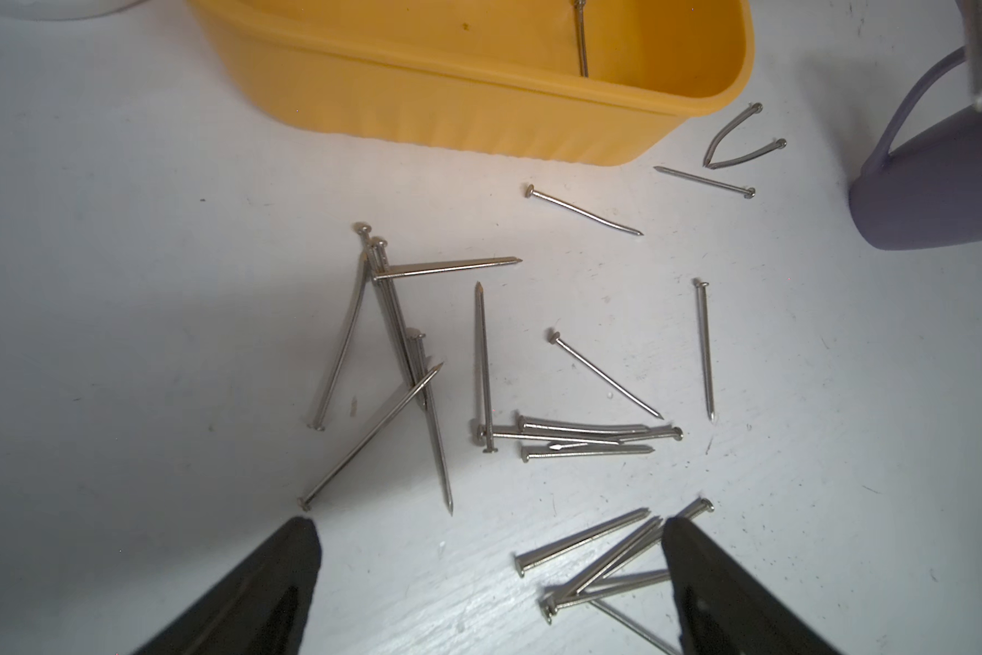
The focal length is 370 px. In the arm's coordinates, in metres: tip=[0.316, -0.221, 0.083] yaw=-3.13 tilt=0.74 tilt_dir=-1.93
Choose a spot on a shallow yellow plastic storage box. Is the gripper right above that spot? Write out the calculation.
Shallow yellow plastic storage box: pixel (461, 74)
Where the gripper would land: (444, 482)
Gap right in the image ≈ -0.008 m, ignoring height (the point only appears right of the landing spot because of the viewpoint)
Gap up in the image ≈ 0.137 m
Image right, in the arm's axes = (cos(yaw), sin(yaw)) = (cos(-3.13), sin(-3.13)) = (-1.000, -0.012)
Image up, in the arm's axes = (-sin(yaw), cos(yaw)) = (0.012, -1.000)
Move = gap right × image right + gap up × image up = -0.008 × (-1.000, -0.012) + 0.137 × (0.012, -1.000) = (0.010, -0.137) m
Target = tip + move = (0.316, -0.221) + (0.010, -0.137) = (0.326, -0.358) m
Distance to move = √(0.010² + (-0.137)²) = 0.137 m
Lined up (within 0.02 m)? 0.137 ≥ 0.02, so no
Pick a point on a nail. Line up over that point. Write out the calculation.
Nail: pixel (556, 338)
Where the gripper would land: (444, 482)
Gap right in the image ≈ 0.055 m
Gap up in the image ≈ 0.061 m
Image right, in the arm's axes = (cos(yaw), sin(yaw)) = (cos(-3.13), sin(-3.13)) = (-1.000, -0.012)
Image up, in the arm's axes = (-sin(yaw), cos(yaw)) = (0.012, -1.000)
Move = gap right × image right + gap up × image up = 0.055 × (-1.000, -0.012) + 0.061 × (0.012, -1.000) = (-0.054, -0.062) m
Target = tip + move = (0.316, -0.221) + (-0.054, -0.062) = (0.262, -0.283) m
Distance to move = √((-0.054)² + (-0.062)²) = 0.082 m
Lined up before moving (within 0.02 m)? 0.082 ≥ 0.02, so no
